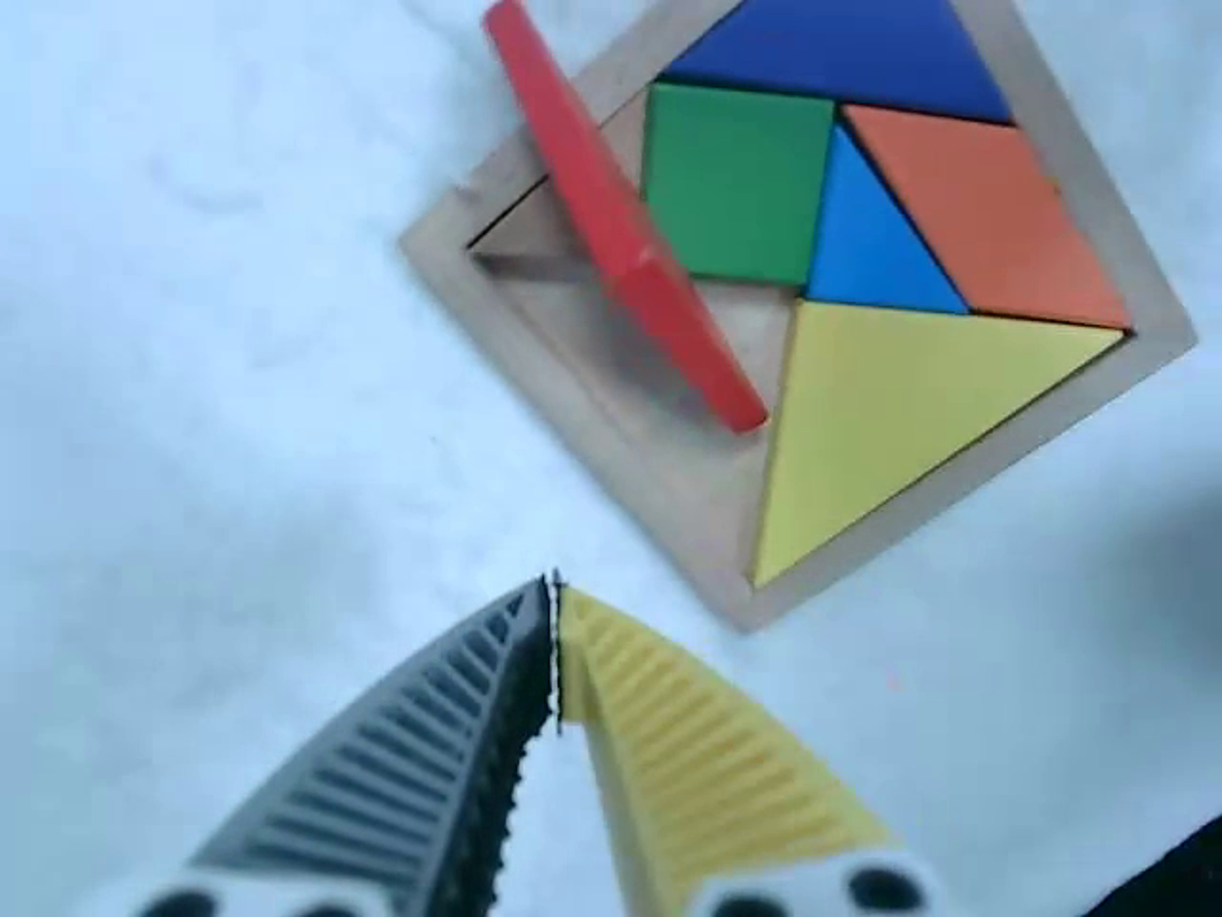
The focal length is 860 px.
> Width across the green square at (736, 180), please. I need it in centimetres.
approx. 3.6 centimetres
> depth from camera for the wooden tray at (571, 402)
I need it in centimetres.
approx. 19.8 centimetres
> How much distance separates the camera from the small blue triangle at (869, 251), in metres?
approx. 0.178 metres
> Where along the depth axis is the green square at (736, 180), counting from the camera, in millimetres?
approx. 172 millimetres
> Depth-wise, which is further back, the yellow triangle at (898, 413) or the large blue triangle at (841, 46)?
the yellow triangle
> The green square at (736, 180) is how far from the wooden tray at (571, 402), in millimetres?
approx. 60 millimetres
